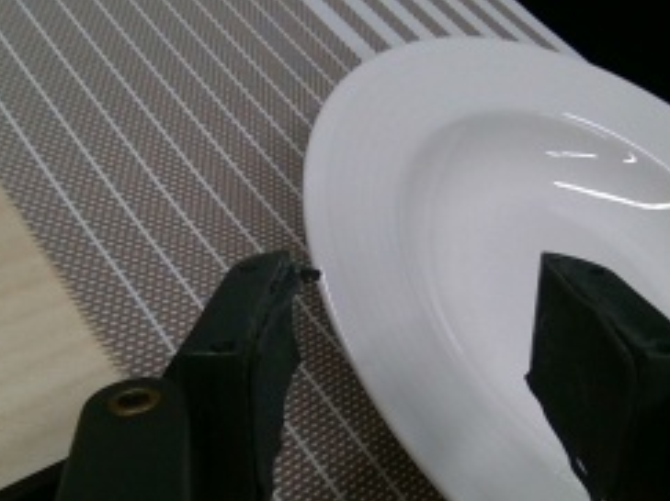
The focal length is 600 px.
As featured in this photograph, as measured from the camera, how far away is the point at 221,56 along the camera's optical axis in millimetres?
229

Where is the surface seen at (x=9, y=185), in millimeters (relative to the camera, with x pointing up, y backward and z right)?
(17, -164, -87)

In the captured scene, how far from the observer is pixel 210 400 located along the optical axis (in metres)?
0.074

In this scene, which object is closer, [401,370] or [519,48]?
[401,370]

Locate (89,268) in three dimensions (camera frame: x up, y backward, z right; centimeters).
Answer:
(-0.5, -15.7, -6.3)

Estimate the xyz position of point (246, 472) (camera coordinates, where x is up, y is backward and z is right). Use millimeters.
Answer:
(-28, -76, -11)

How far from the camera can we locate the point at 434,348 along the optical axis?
14.1cm

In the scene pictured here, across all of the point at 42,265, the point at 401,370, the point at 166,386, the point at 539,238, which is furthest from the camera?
the point at 539,238

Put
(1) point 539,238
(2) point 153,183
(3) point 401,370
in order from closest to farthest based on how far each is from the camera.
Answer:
(3) point 401,370 → (2) point 153,183 → (1) point 539,238

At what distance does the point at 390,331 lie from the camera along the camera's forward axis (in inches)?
5.35

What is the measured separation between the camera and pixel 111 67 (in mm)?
206

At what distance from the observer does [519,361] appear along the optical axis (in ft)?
0.577

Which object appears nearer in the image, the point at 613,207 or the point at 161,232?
the point at 161,232

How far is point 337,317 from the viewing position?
12.9 cm

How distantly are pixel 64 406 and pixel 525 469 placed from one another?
103 mm

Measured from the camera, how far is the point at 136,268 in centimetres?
16.1

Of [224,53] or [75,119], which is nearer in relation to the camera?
[75,119]

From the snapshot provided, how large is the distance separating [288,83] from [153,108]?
0.181 ft

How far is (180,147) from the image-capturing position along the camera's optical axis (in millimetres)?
193

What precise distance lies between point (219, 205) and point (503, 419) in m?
0.103

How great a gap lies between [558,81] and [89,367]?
197 mm

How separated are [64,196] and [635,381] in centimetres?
15.1

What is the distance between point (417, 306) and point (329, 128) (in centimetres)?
5.7
